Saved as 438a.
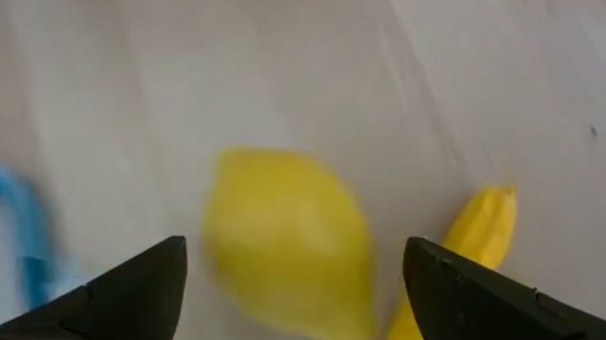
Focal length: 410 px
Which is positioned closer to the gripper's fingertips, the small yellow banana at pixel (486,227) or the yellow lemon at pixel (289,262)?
The yellow lemon.

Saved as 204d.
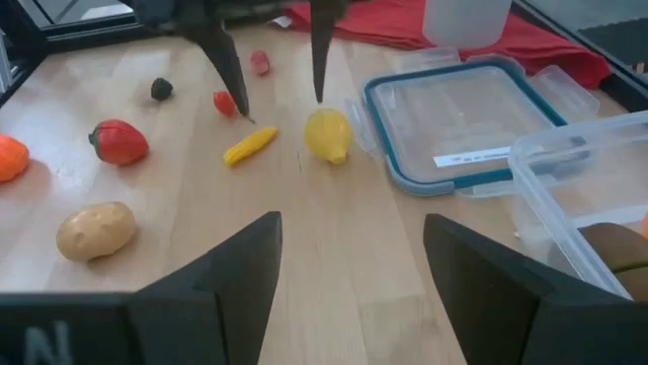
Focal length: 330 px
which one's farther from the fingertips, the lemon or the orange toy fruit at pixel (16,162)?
The orange toy fruit.

